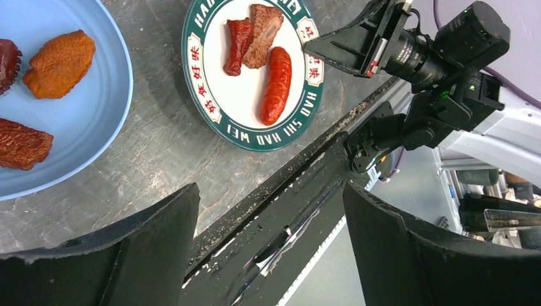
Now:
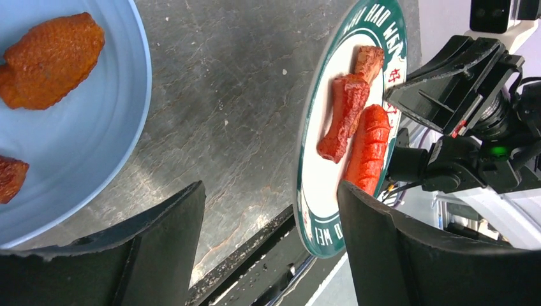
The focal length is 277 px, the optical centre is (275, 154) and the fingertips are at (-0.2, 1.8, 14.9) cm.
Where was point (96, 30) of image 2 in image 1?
[87, 40]
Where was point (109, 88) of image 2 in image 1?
[103, 81]
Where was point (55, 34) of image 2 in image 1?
[60, 44]
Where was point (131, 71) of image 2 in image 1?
[117, 68]
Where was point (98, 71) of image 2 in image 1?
[94, 70]
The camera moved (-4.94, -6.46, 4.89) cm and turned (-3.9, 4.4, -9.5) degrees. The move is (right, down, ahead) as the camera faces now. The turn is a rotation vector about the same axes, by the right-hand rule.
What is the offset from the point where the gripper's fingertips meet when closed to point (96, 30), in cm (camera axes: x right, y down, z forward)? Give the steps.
In image 1: (87, 40)
Lens distortion: small
Without the rotation = (87, 40) rotated by (3.9, -4.4, 9.5) degrees = (72, -25)
Parallax in y = -25 - 30 = -55 px
Pixels from centre = -25 - 154 = -179 px
Depth = (focal length * move down - pixels from centre * move ahead) / parallax = (277 * (-6.46) - (-179) * 4.89) / (-55) = (-1789.42 - (-875.31)) / (-55) = -914.11 / (-55) = 16.6 cm
Right of the camera: about -10.9 cm
Down from the camera: about -7.5 cm
Offset = (right, down, depth) - fingertips = (-10.9, -7.5, 16.6) - (-0.2, 1.8, 14.9) = (-10.7, -9.3, 1.7) cm
Between the fingers? no
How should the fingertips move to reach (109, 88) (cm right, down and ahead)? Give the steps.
In image 1: (103, 81)
Lens distortion: small
Without the rotation = (103, 81) rotated by (3.9, -4.4, 9.5) degrees = (85, 24)
Parallax in y = 24 - 88 = -64 px
Pixels from centre = 24 - 154 = -130 px
Depth = (focal length * move down - pixels from centre * move ahead) / parallax = (277 * (-6.46) - (-130) * 4.89) / (-64) = (-1789.42 - (-635.7)) / (-64) = -1153.72 / (-64) = 18.0 cm
Right of the camera = (x - centre x) * depth / focal length = (109 - 275) * 18.0 / 277 = -10.8 cm
Down from the camera = (y - centre y) * depth / focal length = (88 - 154) * 18.0 / 277 = -4.3 cm
Offset = (right, down, depth) - fingertips = (-10.8, -4.3, 18.0) - (-0.2, 1.8, 14.9) = (-10.6, -6.1, 3.1) cm
Between the fingers? no
